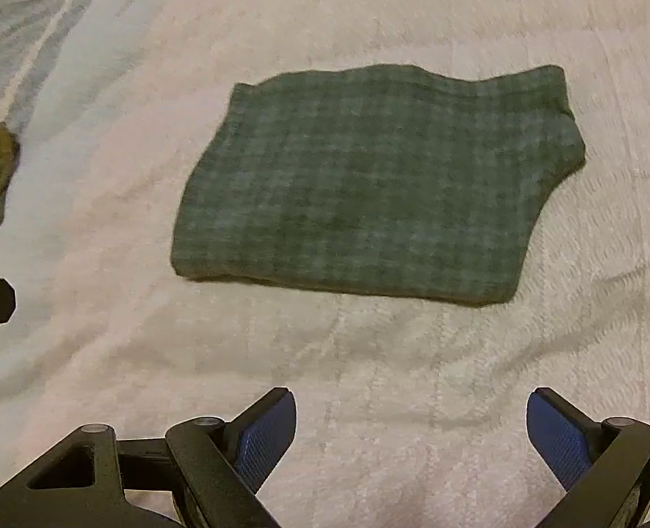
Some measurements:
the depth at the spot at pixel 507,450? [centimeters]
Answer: 28.0 cm
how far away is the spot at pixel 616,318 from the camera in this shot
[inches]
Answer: 11.2 in
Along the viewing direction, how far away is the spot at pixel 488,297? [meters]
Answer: 0.314 m
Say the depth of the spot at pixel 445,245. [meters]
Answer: 0.334 m
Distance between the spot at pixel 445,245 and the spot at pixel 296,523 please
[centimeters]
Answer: 21.0 cm
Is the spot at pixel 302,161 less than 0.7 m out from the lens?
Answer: yes
